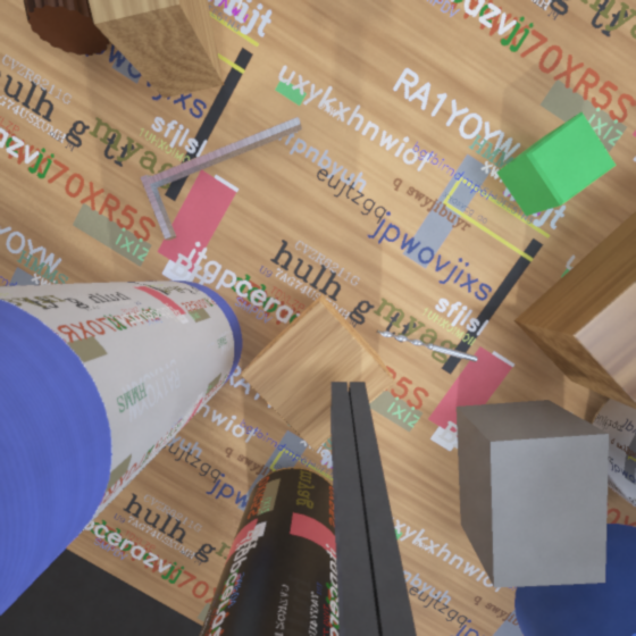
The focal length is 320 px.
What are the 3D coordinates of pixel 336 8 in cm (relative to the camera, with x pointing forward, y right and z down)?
(14.9, 0.9, -14.3)

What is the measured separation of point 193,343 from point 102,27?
115 mm

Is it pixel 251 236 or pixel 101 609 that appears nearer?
pixel 251 236

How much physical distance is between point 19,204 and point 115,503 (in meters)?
0.171

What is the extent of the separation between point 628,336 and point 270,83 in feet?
0.616

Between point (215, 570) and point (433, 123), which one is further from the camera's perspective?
point (215, 570)

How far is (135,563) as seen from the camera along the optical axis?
191 millimetres

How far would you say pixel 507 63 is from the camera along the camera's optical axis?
0.149 meters

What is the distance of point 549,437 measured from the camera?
0.134 meters

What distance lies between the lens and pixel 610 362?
125mm

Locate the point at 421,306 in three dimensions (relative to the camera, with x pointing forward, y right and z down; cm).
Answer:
(16.5, 5.3, -0.6)

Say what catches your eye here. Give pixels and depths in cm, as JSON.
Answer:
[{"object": "cube", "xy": [557, 166], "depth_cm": 13.0}, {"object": "block", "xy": [312, 369], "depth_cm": 12.6}, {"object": "hex key", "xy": [206, 162], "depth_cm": 15.5}, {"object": "bottle", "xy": [94, 401], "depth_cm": 6.5}]

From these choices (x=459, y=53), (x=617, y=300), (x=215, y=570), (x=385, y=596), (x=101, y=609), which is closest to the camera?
(x=385, y=596)

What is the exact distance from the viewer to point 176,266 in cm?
16.7

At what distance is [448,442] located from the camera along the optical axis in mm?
174

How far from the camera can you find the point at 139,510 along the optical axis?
0.186m

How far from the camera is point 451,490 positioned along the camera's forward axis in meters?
0.178

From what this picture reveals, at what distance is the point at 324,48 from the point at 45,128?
0.467 feet
